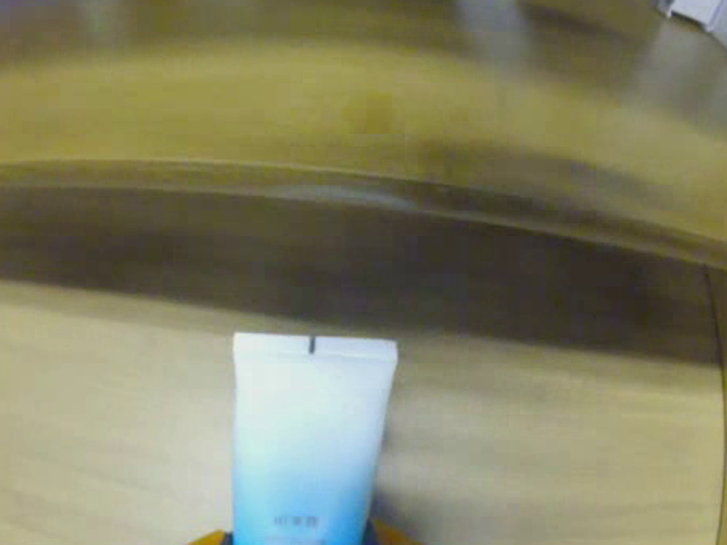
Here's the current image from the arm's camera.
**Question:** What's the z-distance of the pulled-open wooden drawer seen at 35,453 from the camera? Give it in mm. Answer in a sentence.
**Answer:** Looking through the camera, the pulled-open wooden drawer seen at 35,453 is about 177 mm away.

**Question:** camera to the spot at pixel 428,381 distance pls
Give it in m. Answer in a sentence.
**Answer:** From the viewpoint of this photo, the spot at pixel 428,381 is 0.210 m away.

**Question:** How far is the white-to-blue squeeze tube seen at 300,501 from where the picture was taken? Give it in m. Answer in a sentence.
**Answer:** The camera is separated from the white-to-blue squeeze tube seen at 300,501 by 0.112 m.

